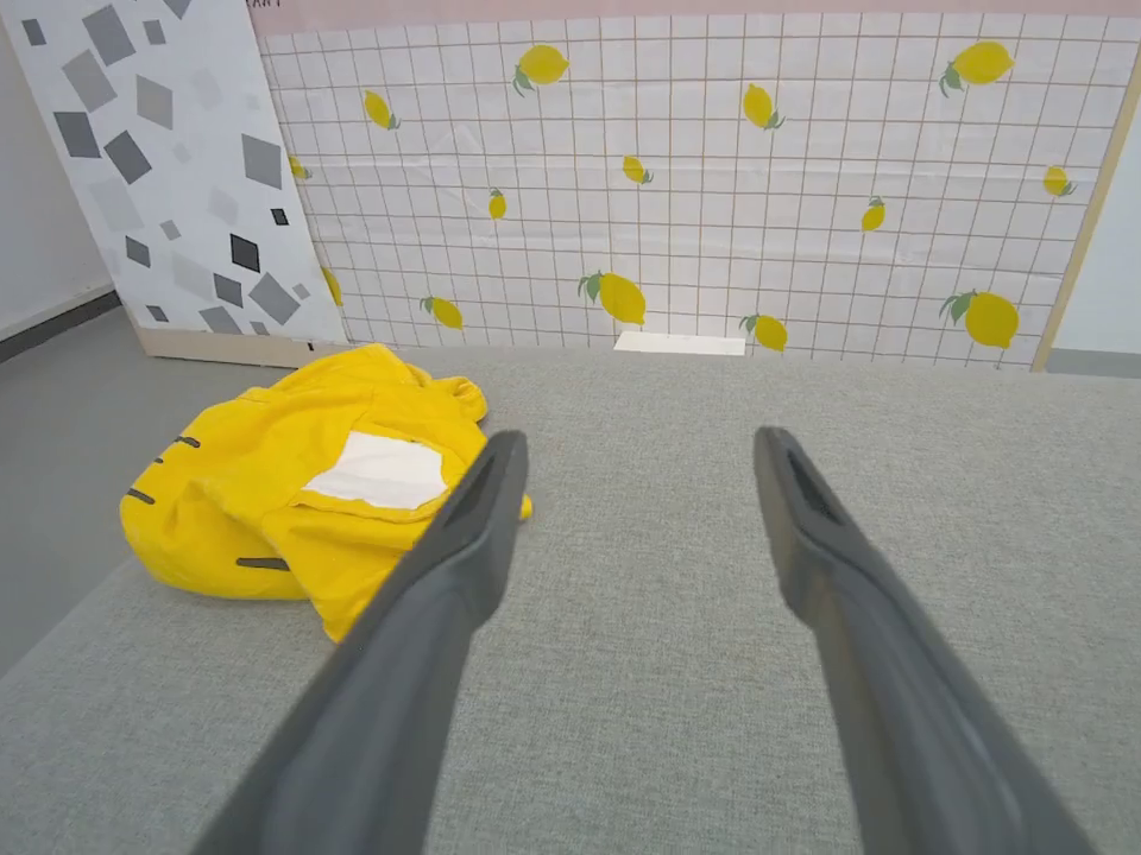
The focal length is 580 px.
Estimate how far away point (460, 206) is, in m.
0.978
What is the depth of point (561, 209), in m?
0.948
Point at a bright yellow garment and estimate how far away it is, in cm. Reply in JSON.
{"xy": [285, 500], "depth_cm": 25.9}
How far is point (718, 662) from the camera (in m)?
0.240
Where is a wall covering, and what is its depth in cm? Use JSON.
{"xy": [793, 179], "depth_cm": 85.2}
